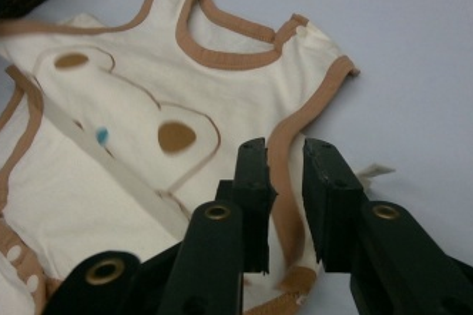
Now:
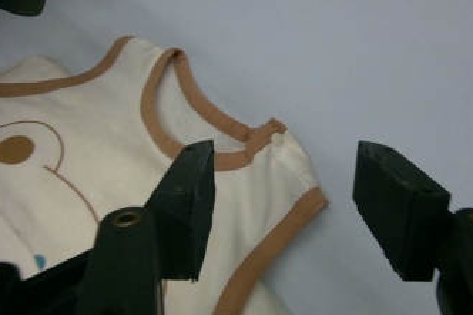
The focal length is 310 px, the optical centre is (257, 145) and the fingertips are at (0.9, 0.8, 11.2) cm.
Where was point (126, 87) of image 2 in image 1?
[161, 28]
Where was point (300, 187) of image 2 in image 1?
[329, 58]
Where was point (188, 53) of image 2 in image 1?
out of view
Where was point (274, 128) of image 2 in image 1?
[297, 22]
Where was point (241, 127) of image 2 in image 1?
[267, 30]
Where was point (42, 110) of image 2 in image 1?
[93, 42]
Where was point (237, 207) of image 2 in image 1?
[274, 88]
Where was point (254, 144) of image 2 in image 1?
[281, 37]
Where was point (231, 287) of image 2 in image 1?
[279, 137]
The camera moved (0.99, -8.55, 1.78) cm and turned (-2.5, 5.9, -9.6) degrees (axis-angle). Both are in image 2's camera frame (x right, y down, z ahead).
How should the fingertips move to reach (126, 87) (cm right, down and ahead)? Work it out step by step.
Match in image 1: (161, 28)
Lens distortion: small
Without the rotation = (161, 28) rotated by (2.5, -5.9, 9.6) degrees = (146, -10)
Shift in y = -10 - 87 = -97 px
Pixels from centre = -10 - 145 = -155 px
Depth = (focal length * move down - pixels from centre * move ahead) / shift = (310 * (-8.55) - (-155) * 1.78) / (-97) = (-2650.5 - (-275.9)) / (-97) = -2374.6 / (-97) = 24.5 cm
Right of the camera = (x - centre x) * depth / focal length = (126 - 257) * 24.5 / 310 = -10.4 cm
Down from the camera = (y - centre y) * depth / focal length = (87 - 145) * 24.5 / 310 = -4.6 cm
From the fingertips = (right, down, depth) - fingertips = (-10.4, -4.6, 24.5) - (0.9, 0.8, 11.2) = (-11.3, -5.4, 13.3) cm
Would closing now pinch that exact spot? no
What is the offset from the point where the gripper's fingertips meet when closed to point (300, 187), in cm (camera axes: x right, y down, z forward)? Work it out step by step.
Match in image 1: (329, 58)
Lens distortion: small
Without the rotation = (329, 58) rotated by (2.5, -5.9, 9.6) degrees = (311, 56)
Shift in y = 56 - 187 = -131 px
Pixels from centre = 56 - 145 = -89 px
Depth = (focal length * move down - pixels from centre * move ahead) / shift = (310 * (-8.55) - (-89) * 1.78) / (-131) = (-2650.5 - (-158.42)) / (-131) = -2492.08 / (-131) = 19.0 cm
Right of the camera = (x - centre x) * depth / focal length = (300 - 257) * 19.0 / 310 = 2.6 cm
Down from the camera = (y - centre y) * depth / focal length = (187 - 145) * 19.0 / 310 = 2.6 cm
From the fingertips = (right, down, depth) - fingertips = (2.6, 2.6, 19.0) - (0.9, 0.8, 11.2) = (1.7, 1.8, 7.8) cm
Would closing now pinch that exact spot? no
